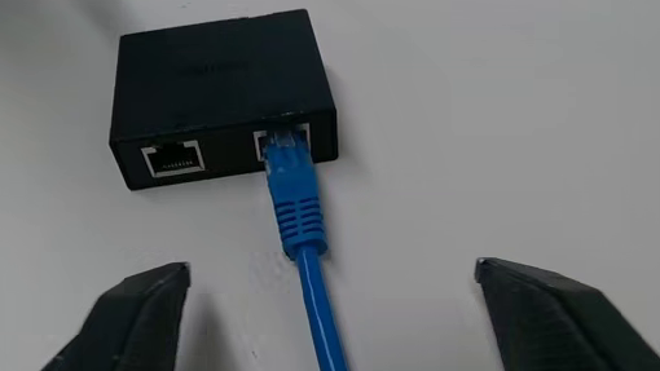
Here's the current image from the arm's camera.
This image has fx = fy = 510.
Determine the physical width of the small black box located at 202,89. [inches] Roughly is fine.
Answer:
Measured across, the small black box located at 202,89 comes to 2 in.
